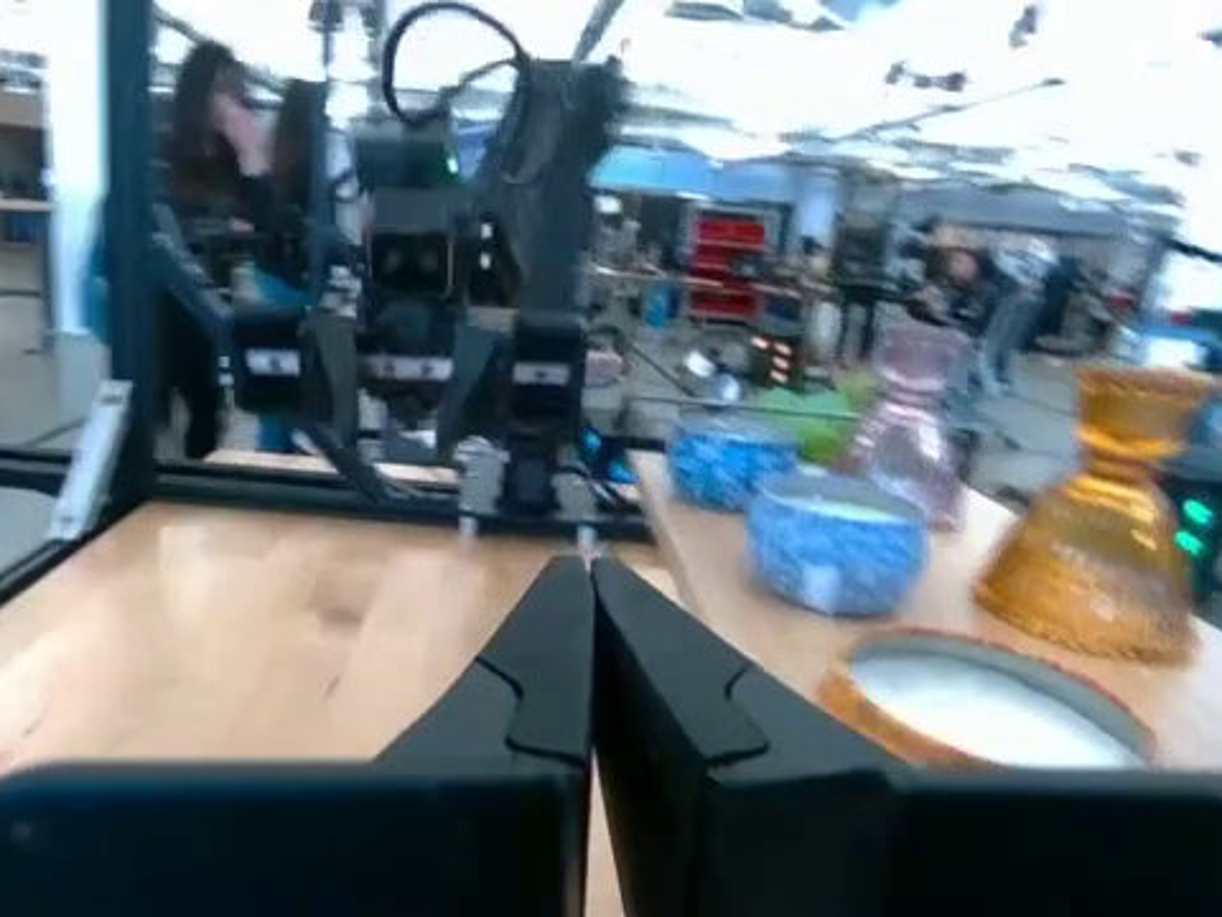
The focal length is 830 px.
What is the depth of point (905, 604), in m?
0.30
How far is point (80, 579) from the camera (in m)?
0.59
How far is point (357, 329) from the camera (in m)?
0.44
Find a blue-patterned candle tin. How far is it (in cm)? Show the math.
Position in the image: (833, 533)
Edges: (750, 540), (928, 551)
Apparent size = √((928 - 750)² + (551 - 540)²) = 178 px
True size ≈ 5.9 cm
Distance = focal length × true size / apparent size = 830 × 5.9 / 178 = 27.5 cm
